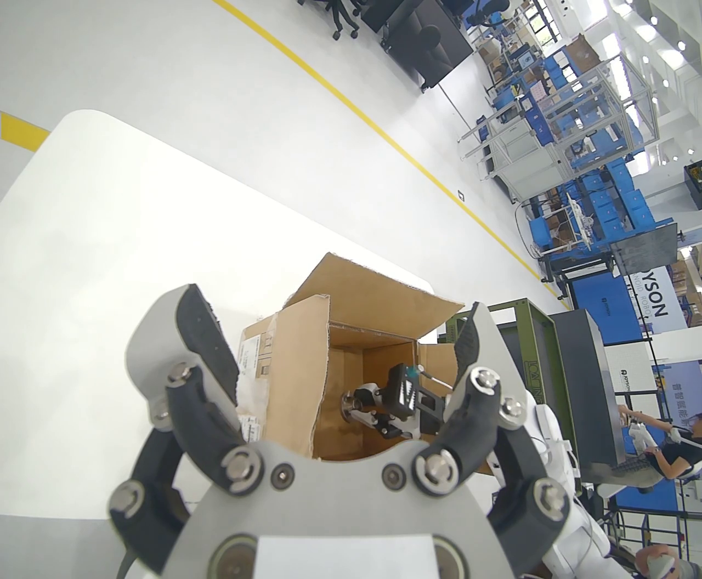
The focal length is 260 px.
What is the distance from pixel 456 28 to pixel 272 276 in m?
3.560

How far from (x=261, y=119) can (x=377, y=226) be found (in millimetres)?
967

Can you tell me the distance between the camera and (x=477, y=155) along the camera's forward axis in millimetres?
3818

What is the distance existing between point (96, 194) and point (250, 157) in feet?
3.564

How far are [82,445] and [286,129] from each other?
1689 mm

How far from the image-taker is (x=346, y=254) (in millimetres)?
705

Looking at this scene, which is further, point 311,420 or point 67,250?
point 67,250

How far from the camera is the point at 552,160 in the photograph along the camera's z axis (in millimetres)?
3480

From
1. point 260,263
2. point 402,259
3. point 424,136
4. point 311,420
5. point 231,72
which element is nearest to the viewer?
point 311,420

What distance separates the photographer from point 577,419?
3.797ft

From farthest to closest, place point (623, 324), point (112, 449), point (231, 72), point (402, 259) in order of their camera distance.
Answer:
1. point (623, 324)
2. point (402, 259)
3. point (231, 72)
4. point (112, 449)

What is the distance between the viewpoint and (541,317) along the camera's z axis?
113.4cm

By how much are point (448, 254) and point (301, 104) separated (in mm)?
1711

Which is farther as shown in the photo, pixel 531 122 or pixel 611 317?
pixel 611 317

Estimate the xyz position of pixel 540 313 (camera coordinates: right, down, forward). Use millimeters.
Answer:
(867, 93, 1110)

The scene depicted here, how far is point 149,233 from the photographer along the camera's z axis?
42.8 cm

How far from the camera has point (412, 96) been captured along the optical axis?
2.846m

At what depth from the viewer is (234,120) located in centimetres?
131.6

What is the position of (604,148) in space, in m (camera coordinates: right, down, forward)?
(3.964, -2.165, 3.593)

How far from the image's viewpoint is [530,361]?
95.8 cm

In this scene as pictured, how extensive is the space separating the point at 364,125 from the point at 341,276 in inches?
86.56

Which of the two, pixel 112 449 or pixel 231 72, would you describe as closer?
pixel 112 449

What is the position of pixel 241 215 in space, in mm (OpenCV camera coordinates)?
(-208, -160, 542)
